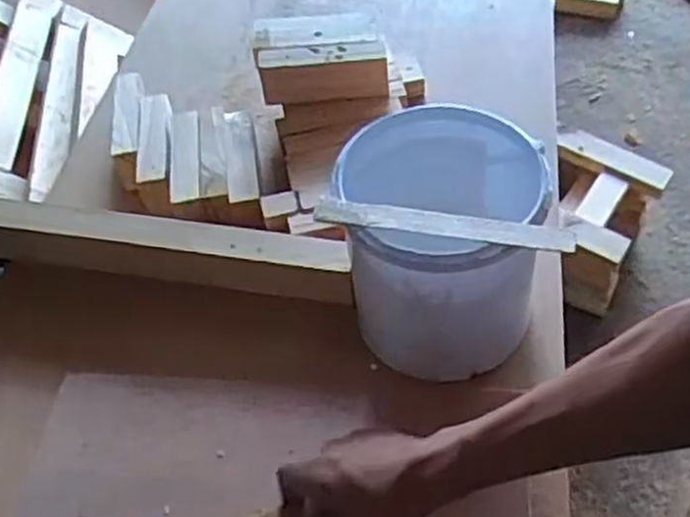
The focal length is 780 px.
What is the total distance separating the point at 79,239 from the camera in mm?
843

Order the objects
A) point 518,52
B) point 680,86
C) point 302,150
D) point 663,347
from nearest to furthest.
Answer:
point 663,347, point 302,150, point 518,52, point 680,86

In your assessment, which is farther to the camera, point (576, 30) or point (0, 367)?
point (576, 30)

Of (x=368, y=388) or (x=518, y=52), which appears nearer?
(x=368, y=388)

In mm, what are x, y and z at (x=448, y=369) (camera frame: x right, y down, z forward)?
(98, 104, 736)

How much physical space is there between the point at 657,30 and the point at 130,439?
2126mm

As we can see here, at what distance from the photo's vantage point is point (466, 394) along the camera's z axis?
734 millimetres

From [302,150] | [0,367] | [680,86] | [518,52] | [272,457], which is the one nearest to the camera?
[272,457]

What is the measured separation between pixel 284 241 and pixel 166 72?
2.194ft

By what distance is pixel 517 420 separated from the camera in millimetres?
483

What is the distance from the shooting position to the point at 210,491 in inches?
27.77

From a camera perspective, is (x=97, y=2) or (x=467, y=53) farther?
(x=97, y=2)

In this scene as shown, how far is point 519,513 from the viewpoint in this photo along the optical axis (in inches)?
26.18

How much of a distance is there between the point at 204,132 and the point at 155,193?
9.8 cm

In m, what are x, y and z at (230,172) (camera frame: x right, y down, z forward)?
(-0.125, -0.096, 0.880)

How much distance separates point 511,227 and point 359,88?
386 mm

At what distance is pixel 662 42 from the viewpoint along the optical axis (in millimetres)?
2257

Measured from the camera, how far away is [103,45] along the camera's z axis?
5.531 feet

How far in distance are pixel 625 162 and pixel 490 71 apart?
0.623 m

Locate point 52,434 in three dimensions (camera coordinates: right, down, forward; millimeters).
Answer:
(-259, 157, 746)

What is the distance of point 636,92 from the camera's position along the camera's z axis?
84.09 inches

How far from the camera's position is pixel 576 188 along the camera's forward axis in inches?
60.48

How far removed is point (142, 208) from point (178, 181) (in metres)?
0.046
